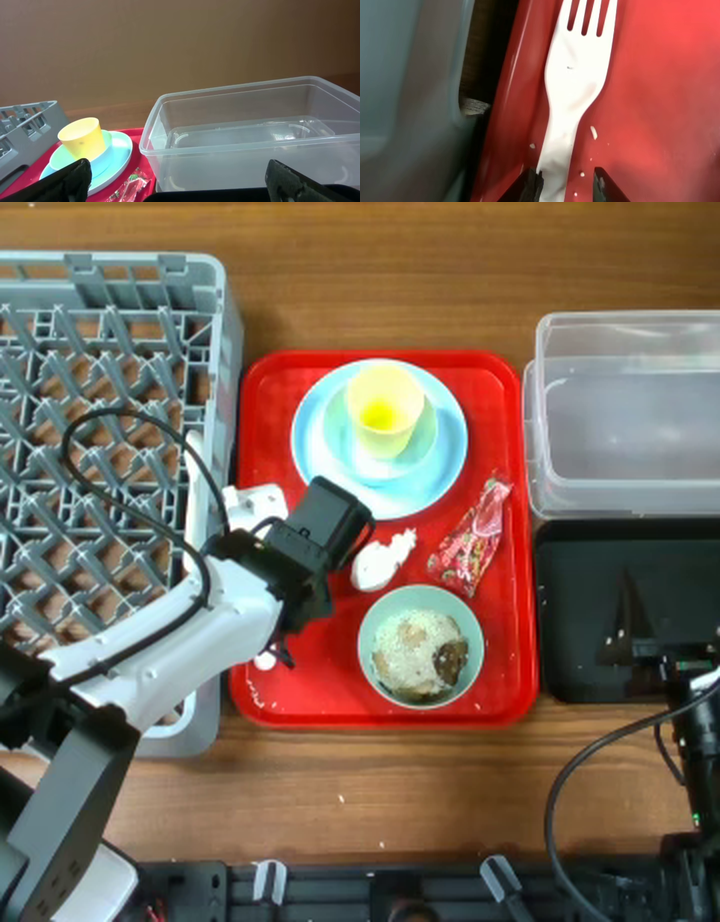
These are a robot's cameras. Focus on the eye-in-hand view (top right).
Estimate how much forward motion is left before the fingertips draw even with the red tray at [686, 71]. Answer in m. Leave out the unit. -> 0.027
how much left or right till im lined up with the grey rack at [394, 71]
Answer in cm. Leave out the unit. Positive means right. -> -4.1
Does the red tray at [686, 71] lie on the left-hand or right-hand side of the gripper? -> right
